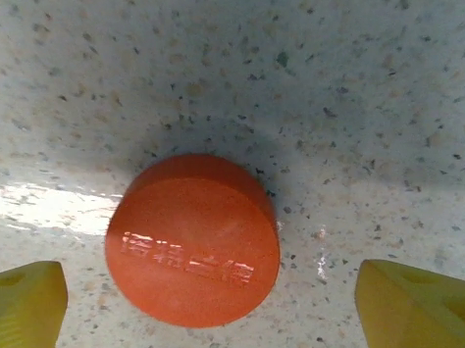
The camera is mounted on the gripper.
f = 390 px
Let's figure out how wide the round orange cap is. A rough figure will do. Tell me briefly. Something like 0.05 meters.
From this vantage point, how far off is the round orange cap? A rough figure will do. Tell me briefly. 0.11 meters.
